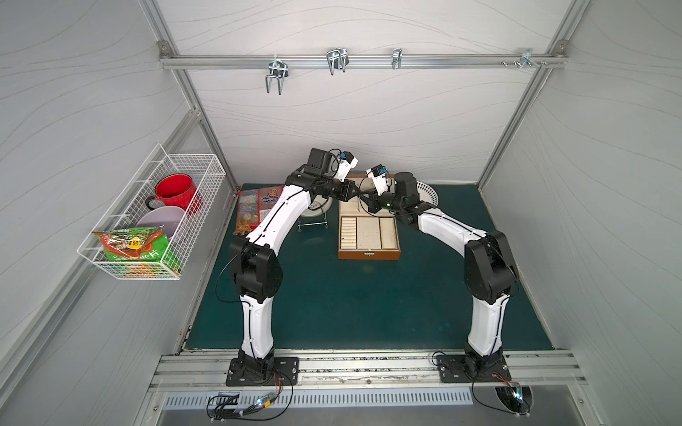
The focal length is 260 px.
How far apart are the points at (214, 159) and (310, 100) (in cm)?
40.4
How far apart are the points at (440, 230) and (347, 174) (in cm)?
31.3
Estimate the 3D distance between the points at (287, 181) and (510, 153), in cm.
93.3
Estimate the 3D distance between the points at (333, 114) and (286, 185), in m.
0.46
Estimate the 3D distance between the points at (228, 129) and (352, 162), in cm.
57.4
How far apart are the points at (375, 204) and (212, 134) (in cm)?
70.9
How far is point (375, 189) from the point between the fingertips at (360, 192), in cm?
5.8
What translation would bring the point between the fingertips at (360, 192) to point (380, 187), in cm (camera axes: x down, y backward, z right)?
-1.3, 3.2, 6.2
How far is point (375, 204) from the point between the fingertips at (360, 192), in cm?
7.1
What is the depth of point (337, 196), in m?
0.79
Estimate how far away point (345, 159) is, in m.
0.78
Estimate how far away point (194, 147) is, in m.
0.96
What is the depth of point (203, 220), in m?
0.70
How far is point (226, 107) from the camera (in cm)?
96.0
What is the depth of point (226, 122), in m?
1.01
